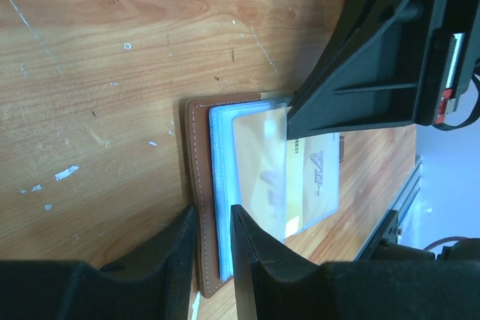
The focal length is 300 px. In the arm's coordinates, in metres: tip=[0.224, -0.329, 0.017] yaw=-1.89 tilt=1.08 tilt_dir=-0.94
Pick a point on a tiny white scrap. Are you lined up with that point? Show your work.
Tiny white scrap: at (68, 172)
Going straight down, the gripper lands at: (207, 208)
Offset right in the picture ~ -0.065 m
Offset up in the picture ~ 0.021 m
Picture right, in the arm's axes = (cos(yaw), sin(yaw)) = (cos(-1.89), sin(-1.89)) = (-0.314, -0.949)
Picture up, in the arm's axes = (-sin(yaw), cos(yaw)) = (0.949, -0.314)
Move = offset right * picture right + offset up * picture up = -0.065 * (-0.314, -0.949) + 0.021 * (0.949, -0.314) = (0.040, 0.055) m
New position = tip + move = (0.224, -0.329) + (0.040, 0.055) = (0.264, -0.274) m
Length of the move = sqrt(0.040**2 + 0.055**2) = 0.068 m
Lined up (within 0.02 m)? 0.068 >= 0.02, so no
